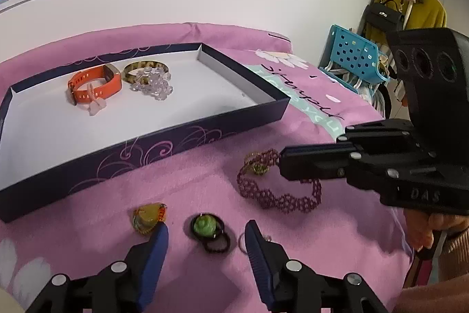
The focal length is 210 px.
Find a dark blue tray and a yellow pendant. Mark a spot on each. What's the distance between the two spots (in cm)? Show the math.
Dark blue tray: pixel (142, 158), depth ≈ 14.4 cm
Yellow pendant: pixel (149, 218), depth ≈ 12.0 cm
Difference across the image ≈ 3.9 cm
Depth difference = 14.4 - 12.0 = 2.4 cm
Total distance = sqrt(difference across the image^2 + depth difference^2) = sqrt(3.9^2 + 2.4^2) = 4.6 cm
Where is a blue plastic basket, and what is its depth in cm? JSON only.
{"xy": [355, 57], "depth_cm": 55.3}
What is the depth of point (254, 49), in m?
0.449
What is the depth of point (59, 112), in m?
0.174
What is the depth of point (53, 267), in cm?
9.2
